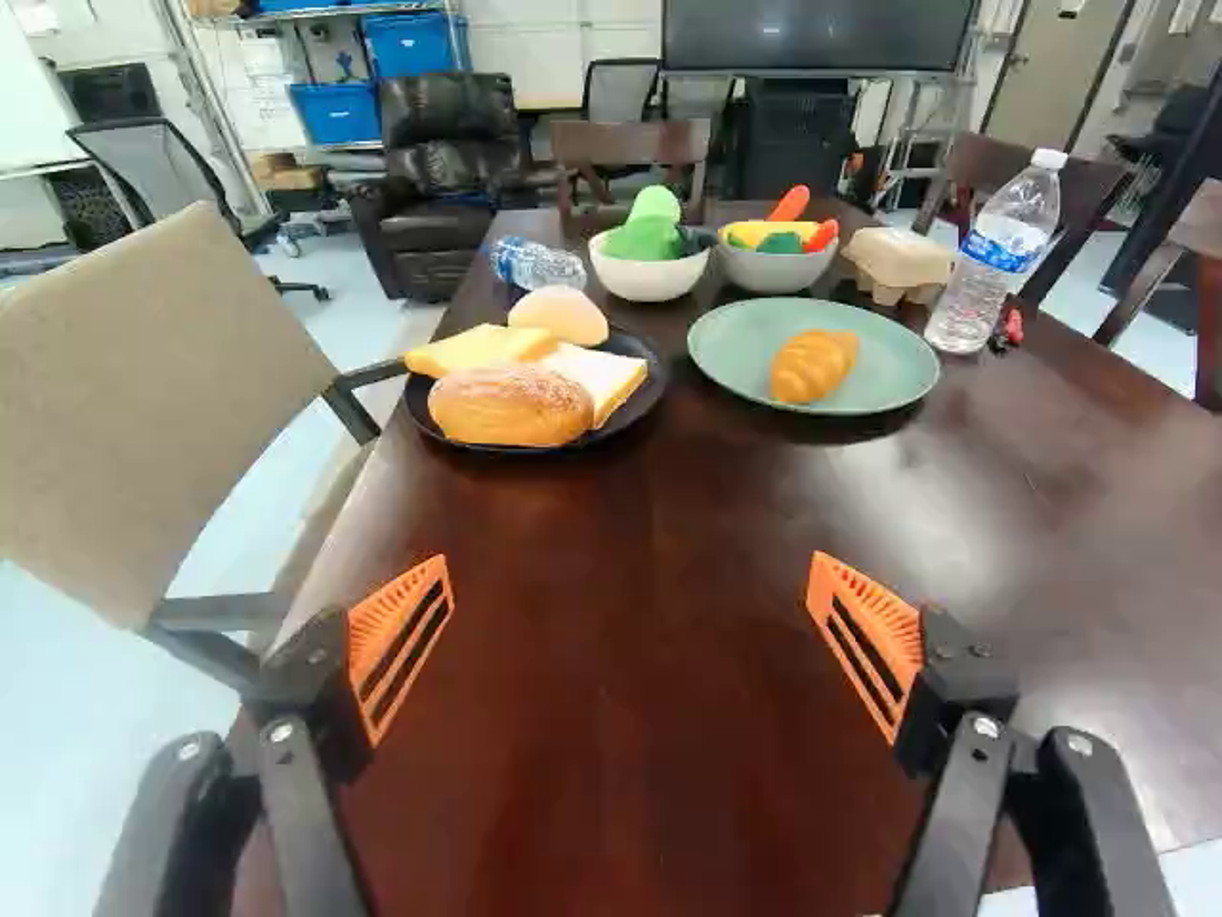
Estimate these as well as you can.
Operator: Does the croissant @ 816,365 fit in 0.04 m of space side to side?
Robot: No.
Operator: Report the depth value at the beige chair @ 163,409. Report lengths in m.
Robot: 0.471 m.
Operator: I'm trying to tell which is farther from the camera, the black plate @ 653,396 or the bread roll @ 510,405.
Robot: The black plate.
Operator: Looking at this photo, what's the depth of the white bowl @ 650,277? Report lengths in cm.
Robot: 57.6 cm.
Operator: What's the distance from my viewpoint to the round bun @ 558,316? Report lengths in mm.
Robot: 489 mm.
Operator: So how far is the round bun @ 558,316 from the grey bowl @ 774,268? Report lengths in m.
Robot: 0.300 m.
